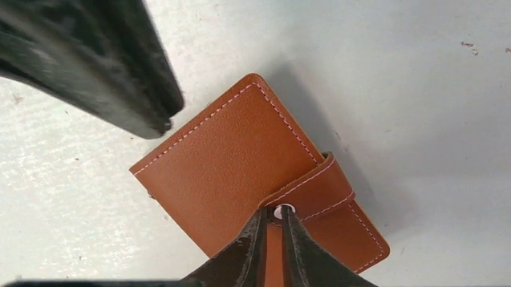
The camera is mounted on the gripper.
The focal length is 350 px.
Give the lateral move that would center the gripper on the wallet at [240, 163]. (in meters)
From here, 0.014 m left.
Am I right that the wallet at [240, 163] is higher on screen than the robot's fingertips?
Yes.
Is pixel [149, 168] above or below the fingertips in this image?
Pixel [149, 168] appears above the fingertips in the image.
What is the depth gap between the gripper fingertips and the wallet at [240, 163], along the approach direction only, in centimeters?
The wallet at [240, 163]: 1.5 cm.
